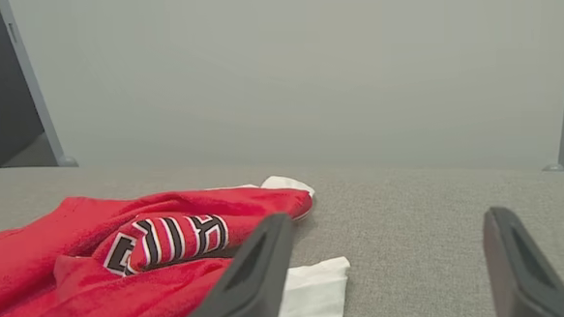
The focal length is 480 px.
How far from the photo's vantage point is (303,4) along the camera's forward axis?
0.773 metres

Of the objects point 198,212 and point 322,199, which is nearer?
point 198,212

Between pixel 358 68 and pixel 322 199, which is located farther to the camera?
pixel 358 68

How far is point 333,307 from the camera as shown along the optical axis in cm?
28.9

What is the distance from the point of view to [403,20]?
727 mm

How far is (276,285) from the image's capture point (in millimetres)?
91

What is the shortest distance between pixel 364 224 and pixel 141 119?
67.2 cm

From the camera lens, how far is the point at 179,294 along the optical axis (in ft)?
0.931

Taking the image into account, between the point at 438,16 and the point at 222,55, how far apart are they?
0.370 m

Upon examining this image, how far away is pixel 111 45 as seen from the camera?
92.6cm

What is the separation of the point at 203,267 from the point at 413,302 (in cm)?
13.6

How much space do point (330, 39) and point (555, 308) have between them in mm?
744

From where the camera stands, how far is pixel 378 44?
75.6cm

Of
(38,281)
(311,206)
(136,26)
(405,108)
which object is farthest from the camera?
(136,26)

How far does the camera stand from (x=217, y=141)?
93.6cm

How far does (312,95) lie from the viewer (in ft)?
2.726

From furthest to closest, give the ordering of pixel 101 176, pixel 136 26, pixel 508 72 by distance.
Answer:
pixel 136 26 > pixel 508 72 > pixel 101 176

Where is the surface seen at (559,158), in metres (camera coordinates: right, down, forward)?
(0.456, -0.003, 0.724)

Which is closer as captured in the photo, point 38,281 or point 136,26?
point 38,281

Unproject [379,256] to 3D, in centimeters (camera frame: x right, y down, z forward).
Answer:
(7.2, 7.4, 35.0)

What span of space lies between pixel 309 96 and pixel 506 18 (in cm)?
34.3

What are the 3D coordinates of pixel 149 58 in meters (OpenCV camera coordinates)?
(-0.227, -0.174, 0.909)

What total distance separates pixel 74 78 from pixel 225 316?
993 mm
